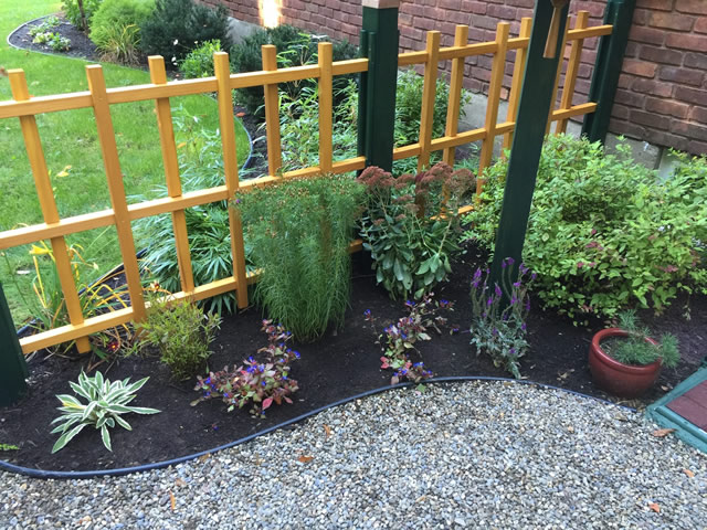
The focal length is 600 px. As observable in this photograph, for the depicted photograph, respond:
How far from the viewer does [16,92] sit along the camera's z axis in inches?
95.0

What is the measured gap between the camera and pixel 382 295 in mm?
3574

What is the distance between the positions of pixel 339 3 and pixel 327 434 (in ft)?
18.8

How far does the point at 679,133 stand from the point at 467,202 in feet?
5.31

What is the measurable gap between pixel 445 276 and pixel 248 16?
6801 mm

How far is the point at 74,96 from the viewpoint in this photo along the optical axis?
2.52 m

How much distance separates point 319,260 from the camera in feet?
9.67

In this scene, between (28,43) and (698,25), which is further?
(28,43)

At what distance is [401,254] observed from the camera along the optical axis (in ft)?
11.2

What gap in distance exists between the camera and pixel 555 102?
15.8 ft

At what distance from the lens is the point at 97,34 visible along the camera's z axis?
870 cm

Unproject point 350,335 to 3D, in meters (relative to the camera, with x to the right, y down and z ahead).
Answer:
(-0.01, 0.38, 3.24)

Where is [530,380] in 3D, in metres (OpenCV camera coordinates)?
(0.88, 0.58, 3.00)

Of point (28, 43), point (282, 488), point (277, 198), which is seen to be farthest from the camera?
point (28, 43)

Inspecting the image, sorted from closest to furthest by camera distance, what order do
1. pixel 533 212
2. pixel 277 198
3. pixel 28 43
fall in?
pixel 277 198, pixel 533 212, pixel 28 43

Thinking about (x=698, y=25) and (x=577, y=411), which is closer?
(x=577, y=411)

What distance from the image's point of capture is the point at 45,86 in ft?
23.9

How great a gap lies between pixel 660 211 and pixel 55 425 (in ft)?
10.4

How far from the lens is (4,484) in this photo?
239 centimetres

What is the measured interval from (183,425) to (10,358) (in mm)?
822

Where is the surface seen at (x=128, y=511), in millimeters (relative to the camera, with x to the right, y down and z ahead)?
(-858, 943, 2297)

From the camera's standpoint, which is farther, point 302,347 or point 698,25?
point 698,25

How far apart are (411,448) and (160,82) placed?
1959 mm
